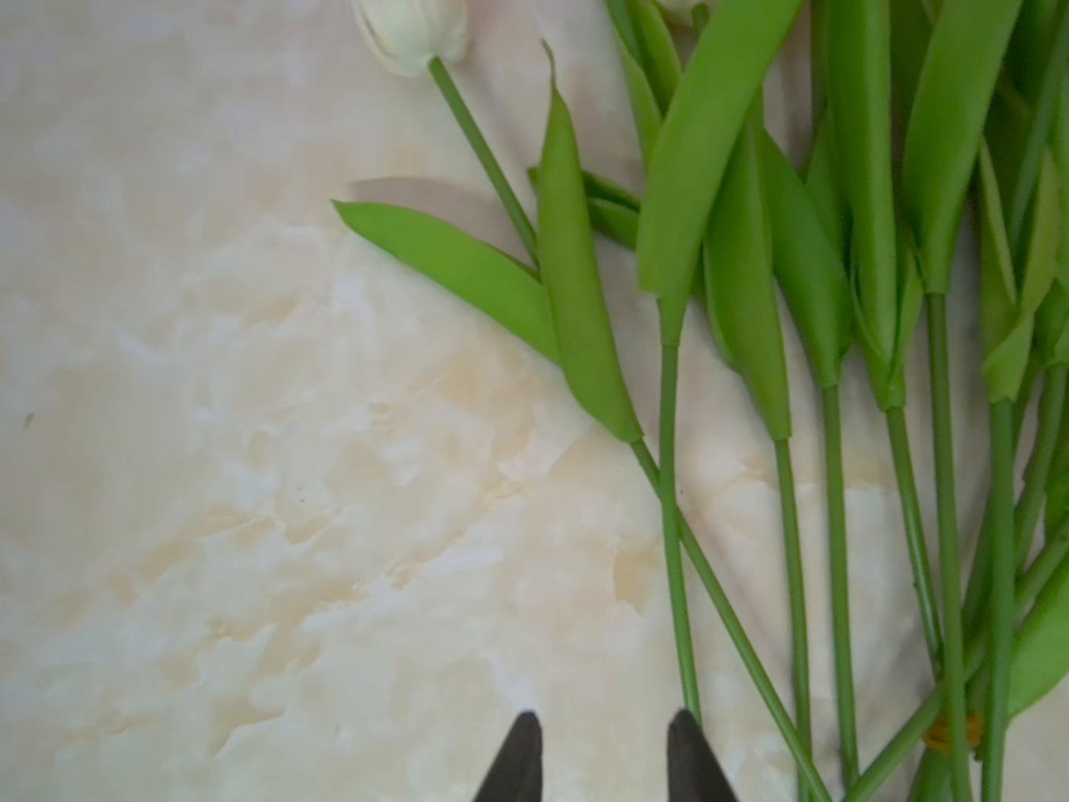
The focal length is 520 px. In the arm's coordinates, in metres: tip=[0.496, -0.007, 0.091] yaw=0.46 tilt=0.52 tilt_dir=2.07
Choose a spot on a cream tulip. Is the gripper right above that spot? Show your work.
Cream tulip: pixel (412, 9)
Spot straight below the gripper: (602, 619)
Offset right in the image ≈ -0.056 m
Offset up in the image ≈ 0.176 m
Image right, in the arm's axes = (cos(yaw), sin(yaw)) = (cos(0.46), sin(0.46)) = (0.896, 0.444)
Image up, in the arm's axes = (-sin(yaw), cos(yaw)) = (-0.444, 0.896)
Move = offset right · image right + offset up · image up = -0.056 · (0.896, 0.444) + 0.176 · (-0.444, 0.896) = (-0.128, 0.133) m
Target = tip + move = (0.496, -0.007) + (-0.128, 0.133) = (0.368, 0.126) m
Length of the move = √((-0.128)² + 0.133²) = 0.185 m
Lined up (within 0.02 m)? 0.185 ≥ 0.02, so no
